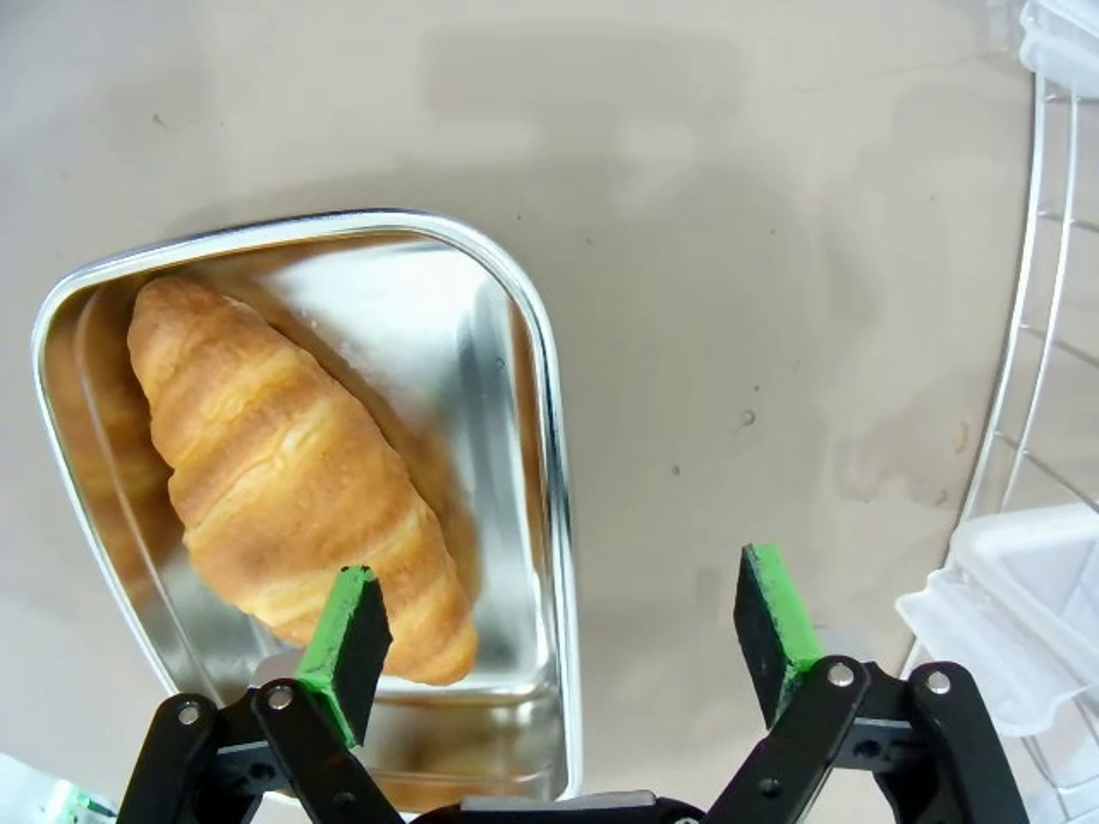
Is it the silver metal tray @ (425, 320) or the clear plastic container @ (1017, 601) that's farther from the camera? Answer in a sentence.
The silver metal tray is the more distant one.
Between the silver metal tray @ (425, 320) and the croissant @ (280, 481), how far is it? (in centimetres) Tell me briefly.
Approximately 5.7 centimeters.
